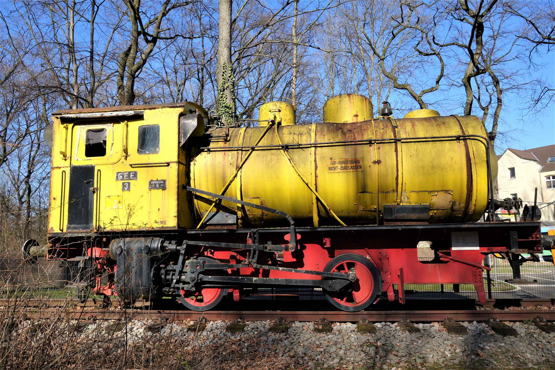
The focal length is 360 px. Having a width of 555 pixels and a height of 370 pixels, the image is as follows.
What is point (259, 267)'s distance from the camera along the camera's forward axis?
20.3 ft

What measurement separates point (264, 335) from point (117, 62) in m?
15.1

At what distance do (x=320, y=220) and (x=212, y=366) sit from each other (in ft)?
10.6

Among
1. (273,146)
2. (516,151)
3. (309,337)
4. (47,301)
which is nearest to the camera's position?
(47,301)

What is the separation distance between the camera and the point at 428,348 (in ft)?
16.7

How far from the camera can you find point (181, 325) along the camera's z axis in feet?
19.8

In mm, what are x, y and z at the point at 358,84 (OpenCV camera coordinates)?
(5726, -7131, 25750)

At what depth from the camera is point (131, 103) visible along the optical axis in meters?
16.0

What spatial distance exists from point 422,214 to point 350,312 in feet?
6.83

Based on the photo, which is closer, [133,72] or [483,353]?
[483,353]

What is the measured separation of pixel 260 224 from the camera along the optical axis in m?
6.87

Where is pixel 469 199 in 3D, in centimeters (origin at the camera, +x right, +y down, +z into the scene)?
(331, 24, 627)

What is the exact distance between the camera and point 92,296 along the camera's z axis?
6.95m

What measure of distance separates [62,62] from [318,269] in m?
18.8

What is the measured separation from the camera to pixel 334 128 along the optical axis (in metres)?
6.80

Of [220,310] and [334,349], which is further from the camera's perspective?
[220,310]

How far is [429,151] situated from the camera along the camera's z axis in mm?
6281

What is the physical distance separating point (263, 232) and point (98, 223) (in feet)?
9.84

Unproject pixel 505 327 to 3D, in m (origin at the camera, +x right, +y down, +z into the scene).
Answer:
(3.46, 2.16, 5.53)

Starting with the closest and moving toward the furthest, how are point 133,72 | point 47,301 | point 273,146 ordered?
point 47,301, point 273,146, point 133,72

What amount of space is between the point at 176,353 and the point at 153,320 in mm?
1734

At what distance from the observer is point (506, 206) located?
6.59 metres

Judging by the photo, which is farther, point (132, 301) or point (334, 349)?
point (132, 301)
